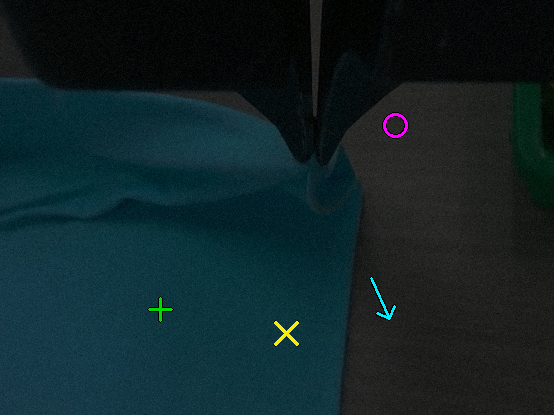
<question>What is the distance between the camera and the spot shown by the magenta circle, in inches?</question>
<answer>11.0</answer>
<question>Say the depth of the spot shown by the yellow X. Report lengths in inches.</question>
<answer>9.7</answer>
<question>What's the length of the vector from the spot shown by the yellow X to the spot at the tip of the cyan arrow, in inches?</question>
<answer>2.3</answer>
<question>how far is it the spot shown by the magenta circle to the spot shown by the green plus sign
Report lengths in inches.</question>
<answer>7.7</answer>
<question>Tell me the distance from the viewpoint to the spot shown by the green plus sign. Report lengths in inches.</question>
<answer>11.1</answer>
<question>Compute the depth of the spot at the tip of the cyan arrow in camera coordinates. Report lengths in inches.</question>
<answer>9.1</answer>
